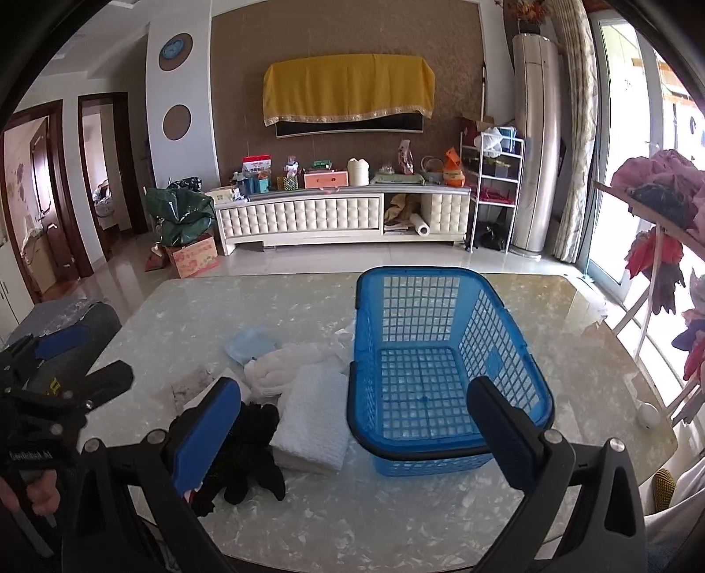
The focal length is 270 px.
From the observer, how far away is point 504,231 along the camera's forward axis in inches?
66.45

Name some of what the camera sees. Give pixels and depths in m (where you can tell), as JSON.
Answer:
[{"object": "clothes rack", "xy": [661, 229]}, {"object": "small white ball", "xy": [648, 415]}, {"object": "empty blue basket", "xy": [445, 366], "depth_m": 0.373}]

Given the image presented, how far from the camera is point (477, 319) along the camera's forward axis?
339 mm

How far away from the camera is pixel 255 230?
5.453ft

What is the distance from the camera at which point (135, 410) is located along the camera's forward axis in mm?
298

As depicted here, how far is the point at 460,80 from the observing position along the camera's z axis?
1322 mm

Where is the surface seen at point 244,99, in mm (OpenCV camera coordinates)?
(-794, -1451, 1424)

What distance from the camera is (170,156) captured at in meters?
1.573

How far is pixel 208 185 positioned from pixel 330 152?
98.6 cm

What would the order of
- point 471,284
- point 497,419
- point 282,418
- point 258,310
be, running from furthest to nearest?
point 258,310, point 471,284, point 282,418, point 497,419

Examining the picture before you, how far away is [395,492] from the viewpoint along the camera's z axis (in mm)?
234

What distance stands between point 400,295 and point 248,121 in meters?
1.921

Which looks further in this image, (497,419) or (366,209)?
(366,209)

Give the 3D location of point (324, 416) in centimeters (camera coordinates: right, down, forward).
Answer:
(-3.1, 12.2, 26.6)

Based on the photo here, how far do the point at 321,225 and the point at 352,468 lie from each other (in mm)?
1572

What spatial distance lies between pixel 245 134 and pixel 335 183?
2.837ft

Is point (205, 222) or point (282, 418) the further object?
point (205, 222)

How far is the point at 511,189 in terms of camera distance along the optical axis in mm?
1517
